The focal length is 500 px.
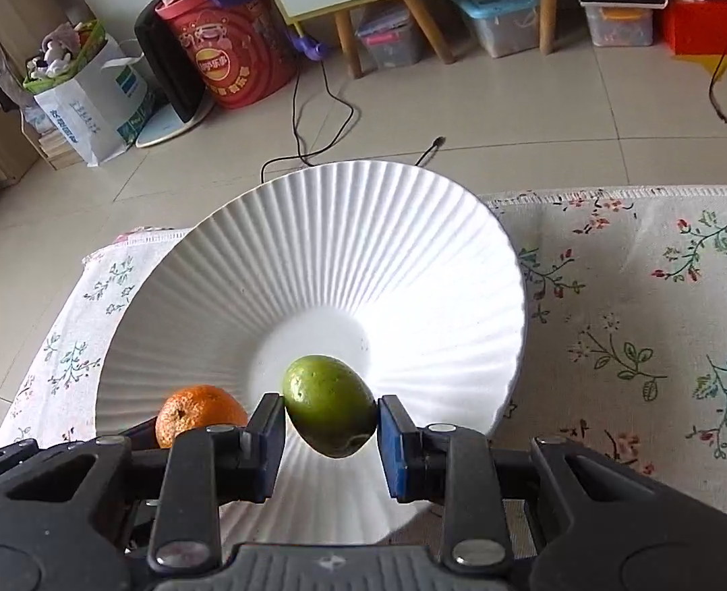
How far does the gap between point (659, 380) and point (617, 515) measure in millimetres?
145

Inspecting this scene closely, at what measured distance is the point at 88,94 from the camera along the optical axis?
1.18 meters

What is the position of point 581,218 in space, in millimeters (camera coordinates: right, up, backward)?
(111, 39, -236)

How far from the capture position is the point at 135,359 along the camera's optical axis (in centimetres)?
24.2

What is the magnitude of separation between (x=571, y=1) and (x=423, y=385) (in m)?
1.03

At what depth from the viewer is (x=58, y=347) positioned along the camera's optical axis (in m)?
0.34

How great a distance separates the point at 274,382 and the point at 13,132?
2.08 meters

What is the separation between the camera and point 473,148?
2.693 feet

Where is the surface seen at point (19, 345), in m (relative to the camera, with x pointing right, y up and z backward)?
(-0.788, -0.119, -0.958)

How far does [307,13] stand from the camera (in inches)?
36.65

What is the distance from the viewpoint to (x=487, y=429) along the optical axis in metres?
0.15

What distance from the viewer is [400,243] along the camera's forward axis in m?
0.24

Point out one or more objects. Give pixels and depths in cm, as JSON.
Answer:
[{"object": "white ribbed plate", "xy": [334, 251], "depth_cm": 25.9}, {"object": "green fruit", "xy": [331, 404], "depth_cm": 13.0}, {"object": "floral tablecloth", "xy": [705, 345], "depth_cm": 17.8}, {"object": "mandarin", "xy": [199, 413], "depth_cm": 16.4}]

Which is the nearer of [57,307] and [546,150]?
[546,150]

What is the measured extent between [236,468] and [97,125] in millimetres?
1496

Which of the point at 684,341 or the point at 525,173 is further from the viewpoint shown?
the point at 525,173

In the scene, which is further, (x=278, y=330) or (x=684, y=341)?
(x=278, y=330)

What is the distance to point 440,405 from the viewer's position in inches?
7.04
